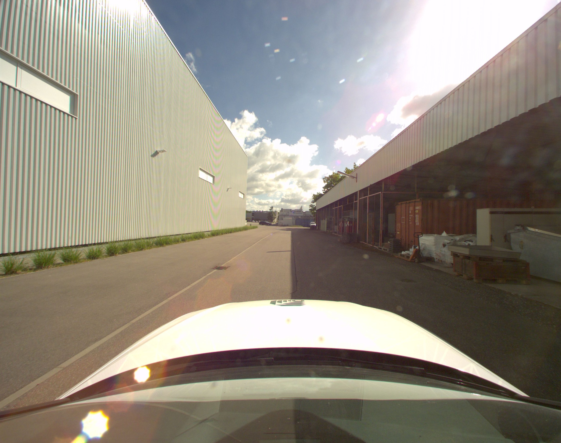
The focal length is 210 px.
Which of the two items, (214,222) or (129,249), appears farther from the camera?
(214,222)

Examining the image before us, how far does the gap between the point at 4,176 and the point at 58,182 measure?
158 centimetres

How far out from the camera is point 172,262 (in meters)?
7.68

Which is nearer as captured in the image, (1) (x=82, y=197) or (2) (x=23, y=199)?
(2) (x=23, y=199)

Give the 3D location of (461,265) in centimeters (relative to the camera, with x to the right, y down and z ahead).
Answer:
(488, 124, 579)

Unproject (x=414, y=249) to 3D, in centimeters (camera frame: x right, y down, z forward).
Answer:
(498, 112, 805)

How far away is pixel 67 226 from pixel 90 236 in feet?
3.73

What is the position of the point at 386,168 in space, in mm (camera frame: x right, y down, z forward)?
(5381, -2715, 11067)

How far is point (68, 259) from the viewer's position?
6.58 metres

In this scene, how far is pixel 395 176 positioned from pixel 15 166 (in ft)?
68.8

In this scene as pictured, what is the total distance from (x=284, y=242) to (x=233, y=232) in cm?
1092

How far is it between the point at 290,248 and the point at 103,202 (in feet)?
32.0

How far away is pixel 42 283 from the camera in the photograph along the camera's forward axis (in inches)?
187

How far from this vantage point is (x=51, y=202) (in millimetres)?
8148

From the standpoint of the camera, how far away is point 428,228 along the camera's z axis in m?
9.34

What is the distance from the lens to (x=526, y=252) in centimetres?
578

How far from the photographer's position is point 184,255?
922cm

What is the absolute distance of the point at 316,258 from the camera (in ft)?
29.2

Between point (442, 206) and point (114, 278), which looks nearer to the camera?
point (114, 278)

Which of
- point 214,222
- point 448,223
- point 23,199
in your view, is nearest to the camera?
point 23,199

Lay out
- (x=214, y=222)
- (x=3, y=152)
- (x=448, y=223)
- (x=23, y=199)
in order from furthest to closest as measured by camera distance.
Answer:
(x=214, y=222) → (x=448, y=223) → (x=23, y=199) → (x=3, y=152)

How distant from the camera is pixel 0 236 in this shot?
22.1 feet

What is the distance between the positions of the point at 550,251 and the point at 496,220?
1.58 meters
